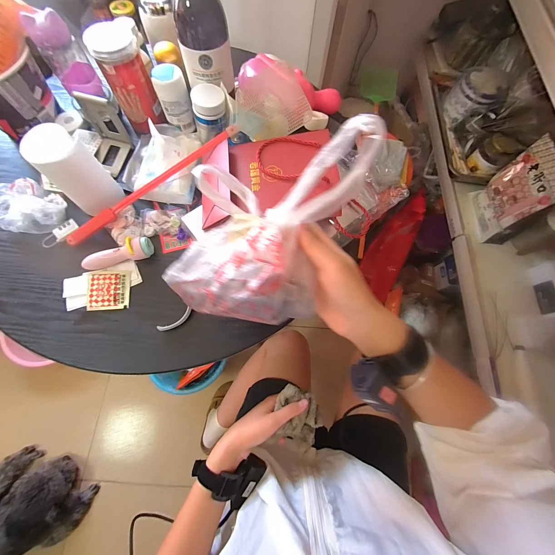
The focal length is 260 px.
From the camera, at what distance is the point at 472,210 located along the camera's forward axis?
74.0 cm

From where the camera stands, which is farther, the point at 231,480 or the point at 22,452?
the point at 22,452

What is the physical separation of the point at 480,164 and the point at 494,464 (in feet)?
2.609

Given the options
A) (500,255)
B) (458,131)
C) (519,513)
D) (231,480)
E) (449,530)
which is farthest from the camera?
(458,131)

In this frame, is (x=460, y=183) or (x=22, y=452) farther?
(x=22, y=452)

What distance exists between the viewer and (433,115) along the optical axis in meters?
0.895

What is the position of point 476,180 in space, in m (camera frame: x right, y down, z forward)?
(0.582, -0.284, 0.761)

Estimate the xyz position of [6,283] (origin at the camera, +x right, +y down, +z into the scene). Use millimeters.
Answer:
(-447, 9, 428)

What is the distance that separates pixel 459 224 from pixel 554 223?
7.60 inches

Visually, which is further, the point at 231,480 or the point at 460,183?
the point at 460,183

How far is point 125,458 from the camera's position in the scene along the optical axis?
0.960 meters

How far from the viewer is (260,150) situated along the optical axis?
0.426m

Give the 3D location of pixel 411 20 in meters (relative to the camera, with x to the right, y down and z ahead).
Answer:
(0.540, -1.036, 1.049)

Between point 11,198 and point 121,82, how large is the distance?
274mm

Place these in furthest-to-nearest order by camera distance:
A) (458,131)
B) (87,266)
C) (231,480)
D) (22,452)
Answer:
(22,452) → (458,131) → (87,266) → (231,480)

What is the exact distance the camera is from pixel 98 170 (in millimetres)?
421

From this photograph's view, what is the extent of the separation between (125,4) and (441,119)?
0.999 metres

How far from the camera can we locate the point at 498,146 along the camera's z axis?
0.708 meters

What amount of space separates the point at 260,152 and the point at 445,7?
41.74 inches

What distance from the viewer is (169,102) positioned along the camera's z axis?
480mm

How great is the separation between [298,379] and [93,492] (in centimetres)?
85.4

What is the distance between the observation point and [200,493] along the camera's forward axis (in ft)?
1.180

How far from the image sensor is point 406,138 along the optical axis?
0.956 meters
